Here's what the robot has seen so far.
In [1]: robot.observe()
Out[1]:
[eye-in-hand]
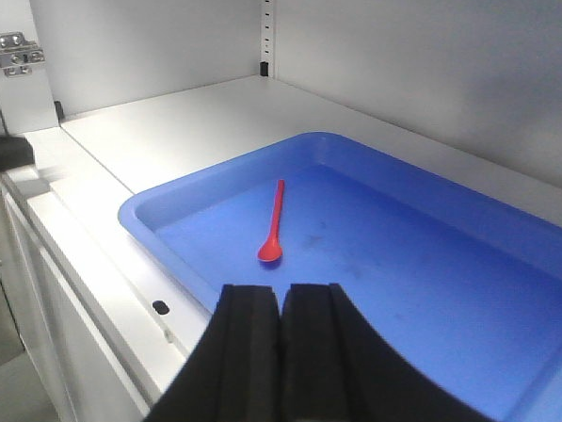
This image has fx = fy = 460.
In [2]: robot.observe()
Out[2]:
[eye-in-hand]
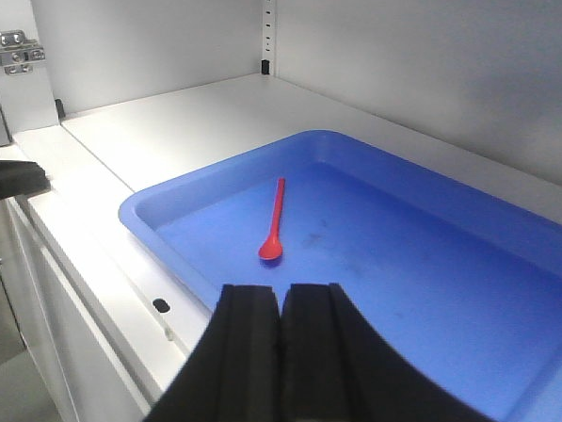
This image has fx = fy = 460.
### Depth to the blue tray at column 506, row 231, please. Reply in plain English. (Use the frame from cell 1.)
The blue tray at column 506, row 231 lies at roughly 39.1 centimetres from the camera.

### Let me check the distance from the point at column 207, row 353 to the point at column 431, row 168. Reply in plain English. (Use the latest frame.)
Measured in 3D, the distance from the point at column 207, row 353 to the point at column 431, row 168 is 47.6 centimetres.

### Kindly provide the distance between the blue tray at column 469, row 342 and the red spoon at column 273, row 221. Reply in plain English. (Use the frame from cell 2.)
Taking depth into account, the blue tray at column 469, row 342 and the red spoon at column 273, row 221 are 18.1 centimetres apart.

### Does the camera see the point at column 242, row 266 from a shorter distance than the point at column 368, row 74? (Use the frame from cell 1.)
yes

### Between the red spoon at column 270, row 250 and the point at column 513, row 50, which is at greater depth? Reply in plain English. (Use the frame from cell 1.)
Of the red spoon at column 270, row 250 and the point at column 513, row 50, the one farther from the camera is the point at column 513, row 50.

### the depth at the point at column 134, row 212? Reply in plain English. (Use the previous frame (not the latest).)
The camera sees the point at column 134, row 212 at a depth of 37.7 centimetres.

